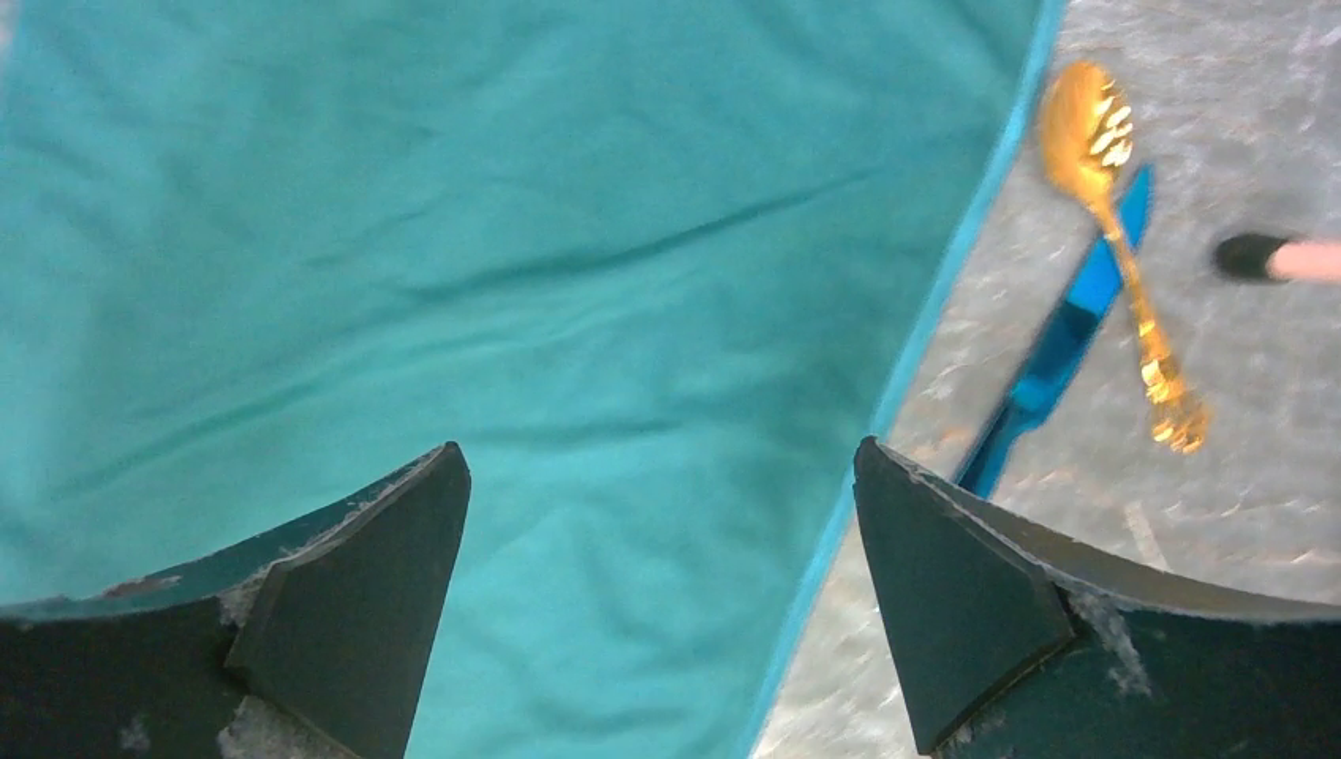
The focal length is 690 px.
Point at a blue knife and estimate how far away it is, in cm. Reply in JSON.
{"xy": [1063, 340], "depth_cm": 28.7}
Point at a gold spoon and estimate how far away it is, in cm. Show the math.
Location: (1087, 111)
Edges: (1069, 65), (1168, 445)
Size in pixels = √((1168 - 1069)² + (445 - 65)²) = 393 px
True size ≈ 16.2 cm
Distance = focal length · true size / size in pixels = 690 · 16.2 / 393 = 28.4 cm
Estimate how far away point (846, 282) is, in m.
0.299
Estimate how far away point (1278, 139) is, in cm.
27.8
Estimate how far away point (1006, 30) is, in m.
0.289
